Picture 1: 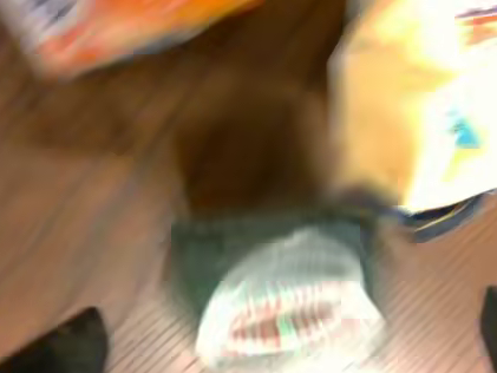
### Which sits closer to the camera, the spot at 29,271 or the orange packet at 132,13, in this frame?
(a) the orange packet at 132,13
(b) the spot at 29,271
a

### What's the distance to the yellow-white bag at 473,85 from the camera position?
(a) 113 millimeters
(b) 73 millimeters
a

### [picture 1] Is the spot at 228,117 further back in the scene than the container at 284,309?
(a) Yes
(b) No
a

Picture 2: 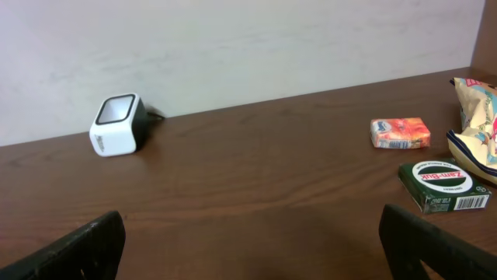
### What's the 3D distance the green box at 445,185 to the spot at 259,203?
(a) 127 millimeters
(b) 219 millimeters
b

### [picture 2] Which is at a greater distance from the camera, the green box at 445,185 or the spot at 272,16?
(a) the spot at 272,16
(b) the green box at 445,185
a

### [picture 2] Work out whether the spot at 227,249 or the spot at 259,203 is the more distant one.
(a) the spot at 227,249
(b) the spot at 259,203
b

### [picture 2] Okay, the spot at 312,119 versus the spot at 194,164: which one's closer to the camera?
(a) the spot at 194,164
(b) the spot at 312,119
a

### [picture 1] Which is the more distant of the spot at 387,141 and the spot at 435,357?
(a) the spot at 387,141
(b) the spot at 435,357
b

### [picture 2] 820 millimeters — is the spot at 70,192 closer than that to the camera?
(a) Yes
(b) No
a

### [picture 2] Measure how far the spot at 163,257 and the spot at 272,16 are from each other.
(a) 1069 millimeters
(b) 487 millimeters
b

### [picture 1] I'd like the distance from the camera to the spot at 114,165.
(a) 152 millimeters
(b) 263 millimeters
a

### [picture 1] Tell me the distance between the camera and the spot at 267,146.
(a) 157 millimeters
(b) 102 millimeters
a

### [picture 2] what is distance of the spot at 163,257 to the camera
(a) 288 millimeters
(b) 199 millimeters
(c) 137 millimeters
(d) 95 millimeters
a

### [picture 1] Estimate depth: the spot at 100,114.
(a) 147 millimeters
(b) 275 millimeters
a

